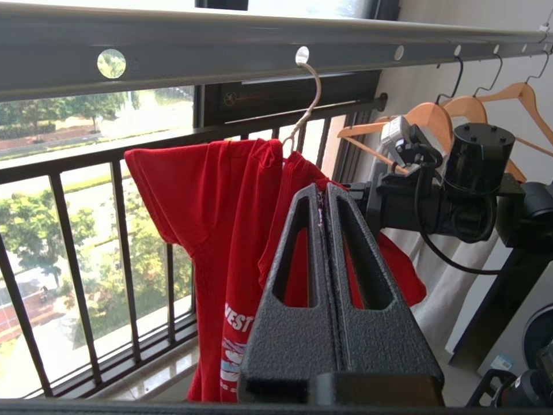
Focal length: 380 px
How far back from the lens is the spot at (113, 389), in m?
1.244 m.
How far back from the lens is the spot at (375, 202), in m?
0.406 m.
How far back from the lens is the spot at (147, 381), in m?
1.276 m.
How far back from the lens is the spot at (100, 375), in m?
1.225 m.
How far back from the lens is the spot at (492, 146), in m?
0.341 m.
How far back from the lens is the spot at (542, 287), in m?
1.373 m.
